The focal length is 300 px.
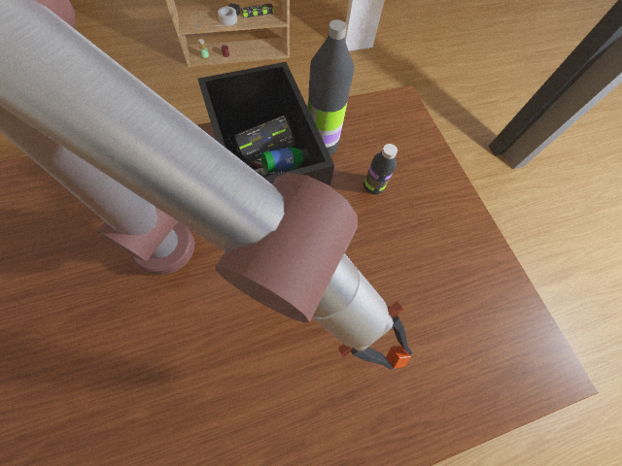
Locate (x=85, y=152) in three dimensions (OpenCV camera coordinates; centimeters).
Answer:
(-15.5, -5.5, 20.8)

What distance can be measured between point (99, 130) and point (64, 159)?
15.1 cm

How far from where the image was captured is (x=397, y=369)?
0.601m

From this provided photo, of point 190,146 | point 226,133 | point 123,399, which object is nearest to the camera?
point 190,146

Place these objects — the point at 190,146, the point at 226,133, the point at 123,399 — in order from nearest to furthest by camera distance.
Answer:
1. the point at 190,146
2. the point at 123,399
3. the point at 226,133

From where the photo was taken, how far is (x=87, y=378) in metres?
0.562

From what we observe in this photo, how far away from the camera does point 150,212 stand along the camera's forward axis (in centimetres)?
49.8

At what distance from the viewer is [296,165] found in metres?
0.651

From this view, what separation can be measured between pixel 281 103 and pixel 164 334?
0.600 m

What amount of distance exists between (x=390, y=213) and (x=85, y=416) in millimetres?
731

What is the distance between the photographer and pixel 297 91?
0.656m

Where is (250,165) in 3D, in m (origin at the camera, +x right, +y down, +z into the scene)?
(-0.154, -0.171, 0.772)

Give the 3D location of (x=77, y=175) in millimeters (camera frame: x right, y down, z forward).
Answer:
(-253, -63, 330)

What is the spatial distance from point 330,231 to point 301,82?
2.052m

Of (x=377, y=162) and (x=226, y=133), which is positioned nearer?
(x=377, y=162)

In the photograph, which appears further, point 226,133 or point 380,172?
point 226,133

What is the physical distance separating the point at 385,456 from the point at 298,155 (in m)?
0.592

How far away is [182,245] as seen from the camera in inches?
25.24

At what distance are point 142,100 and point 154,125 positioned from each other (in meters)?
0.020

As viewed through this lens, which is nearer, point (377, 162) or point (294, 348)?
point (294, 348)

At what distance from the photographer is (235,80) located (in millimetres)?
674

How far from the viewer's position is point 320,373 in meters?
0.590

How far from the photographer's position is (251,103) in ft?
2.445
